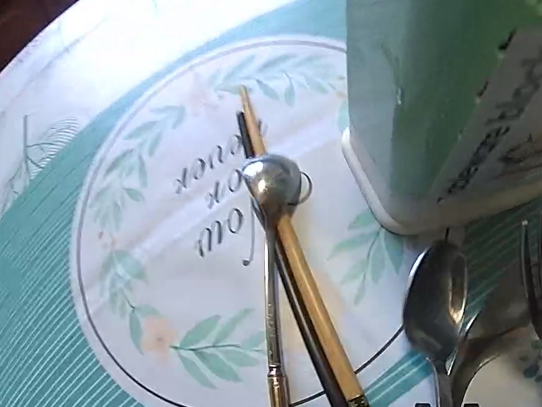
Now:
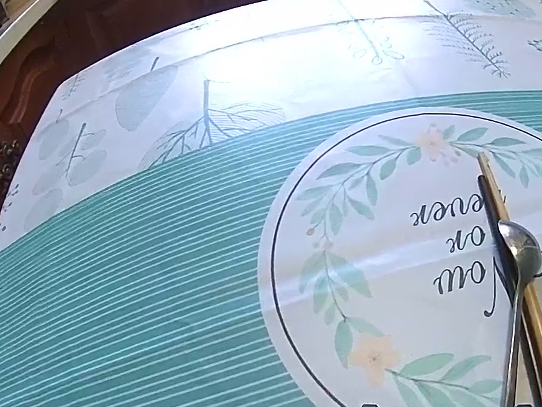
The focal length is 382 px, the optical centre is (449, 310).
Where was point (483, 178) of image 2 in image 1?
[242, 114]
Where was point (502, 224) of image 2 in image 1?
[253, 162]
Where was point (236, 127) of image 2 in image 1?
[46, 156]
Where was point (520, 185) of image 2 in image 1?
[284, 106]
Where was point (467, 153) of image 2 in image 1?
[230, 92]
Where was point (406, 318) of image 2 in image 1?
[176, 291]
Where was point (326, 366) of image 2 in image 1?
[128, 357]
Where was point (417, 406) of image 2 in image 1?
[199, 374]
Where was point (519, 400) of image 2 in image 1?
[290, 346]
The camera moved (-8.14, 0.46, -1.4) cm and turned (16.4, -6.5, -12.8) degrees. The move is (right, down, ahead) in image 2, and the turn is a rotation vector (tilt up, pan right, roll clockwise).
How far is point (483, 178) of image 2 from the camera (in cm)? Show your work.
In image 1: (242, 114)
Lens distortion: too large to triangulate
Estimated depth: about 19.3 cm
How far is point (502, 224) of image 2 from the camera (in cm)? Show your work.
In image 1: (253, 162)
Lens distortion: too large to triangulate
Estimated depth: about 17.6 cm
